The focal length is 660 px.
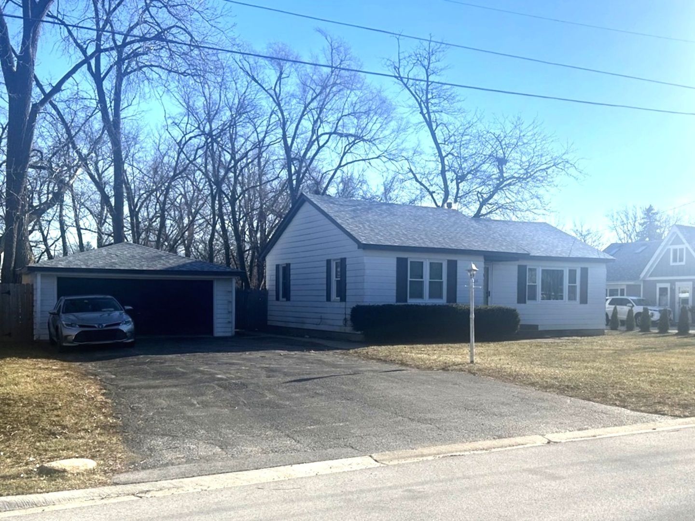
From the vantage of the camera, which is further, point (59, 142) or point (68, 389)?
point (59, 142)

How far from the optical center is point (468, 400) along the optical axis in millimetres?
10805

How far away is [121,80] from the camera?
27922mm

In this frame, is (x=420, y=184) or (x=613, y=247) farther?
(x=613, y=247)

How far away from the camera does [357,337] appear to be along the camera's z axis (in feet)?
72.2

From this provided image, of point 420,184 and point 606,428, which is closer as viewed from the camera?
point 606,428

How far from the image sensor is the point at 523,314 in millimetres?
26406

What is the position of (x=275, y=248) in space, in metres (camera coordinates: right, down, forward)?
(-3.11, -0.53, 28.80)

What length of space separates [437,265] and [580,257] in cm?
717

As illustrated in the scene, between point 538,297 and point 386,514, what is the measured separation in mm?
22513

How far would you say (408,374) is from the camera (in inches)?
530

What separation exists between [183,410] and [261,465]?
2.96 metres

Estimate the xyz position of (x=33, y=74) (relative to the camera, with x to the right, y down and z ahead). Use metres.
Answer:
(-10.10, -5.99, 21.34)

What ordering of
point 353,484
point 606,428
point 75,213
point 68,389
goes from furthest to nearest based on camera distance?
1. point 75,213
2. point 68,389
3. point 606,428
4. point 353,484

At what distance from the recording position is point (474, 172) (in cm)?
4103

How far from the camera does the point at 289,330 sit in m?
26.6

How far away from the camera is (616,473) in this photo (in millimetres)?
6762

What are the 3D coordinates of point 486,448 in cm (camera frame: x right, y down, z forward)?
(166, 226, 796)

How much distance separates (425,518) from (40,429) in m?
5.37

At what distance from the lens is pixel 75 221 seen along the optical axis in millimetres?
39312

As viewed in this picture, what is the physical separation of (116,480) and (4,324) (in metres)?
16.1

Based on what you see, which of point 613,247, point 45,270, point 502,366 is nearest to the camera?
point 502,366

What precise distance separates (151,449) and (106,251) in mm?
16900
